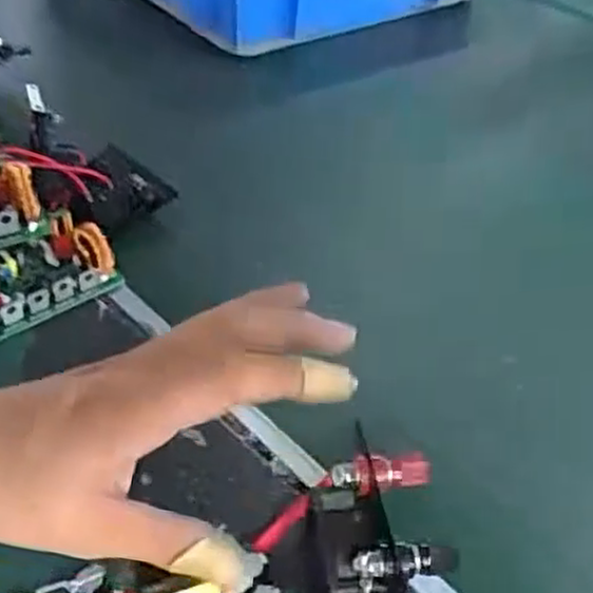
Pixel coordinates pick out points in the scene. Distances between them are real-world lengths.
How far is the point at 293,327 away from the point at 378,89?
2.180 ft

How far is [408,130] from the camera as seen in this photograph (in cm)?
95.7

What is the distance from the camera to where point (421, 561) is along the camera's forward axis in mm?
327

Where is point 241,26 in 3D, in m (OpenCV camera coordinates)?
(-0.065, -0.314, 0.934)

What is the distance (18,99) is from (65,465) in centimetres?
64.6

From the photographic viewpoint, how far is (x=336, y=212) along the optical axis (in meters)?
1.05

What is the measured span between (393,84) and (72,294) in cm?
50.8

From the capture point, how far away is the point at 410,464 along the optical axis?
364 millimetres

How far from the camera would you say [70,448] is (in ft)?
0.90

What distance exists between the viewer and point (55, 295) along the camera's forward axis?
557mm

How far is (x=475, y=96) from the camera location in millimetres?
961

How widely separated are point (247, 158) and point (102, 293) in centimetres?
45.6

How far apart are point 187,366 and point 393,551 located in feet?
0.41

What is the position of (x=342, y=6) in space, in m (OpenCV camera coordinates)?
(0.058, -0.367, 1.020)

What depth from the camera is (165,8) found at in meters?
1.04

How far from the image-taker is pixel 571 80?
954 millimetres

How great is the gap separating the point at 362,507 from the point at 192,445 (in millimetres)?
148

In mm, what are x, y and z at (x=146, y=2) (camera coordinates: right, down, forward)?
(-202, -391, 1068)
